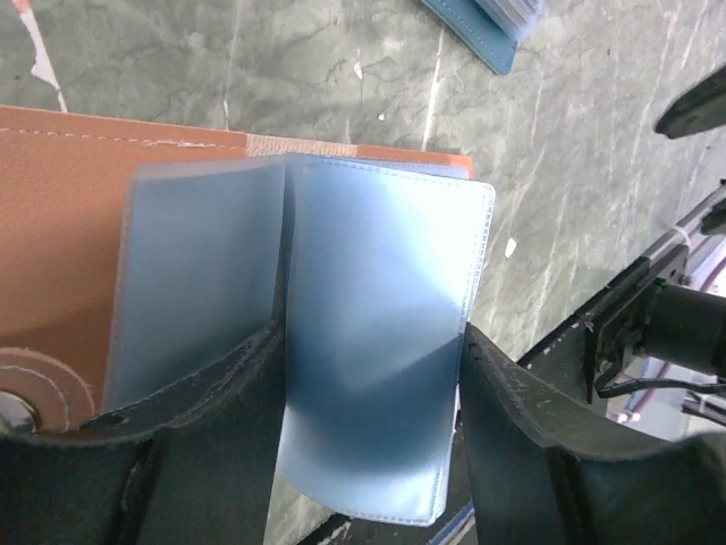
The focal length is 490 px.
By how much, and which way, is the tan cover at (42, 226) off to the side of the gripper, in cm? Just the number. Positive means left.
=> 6.9
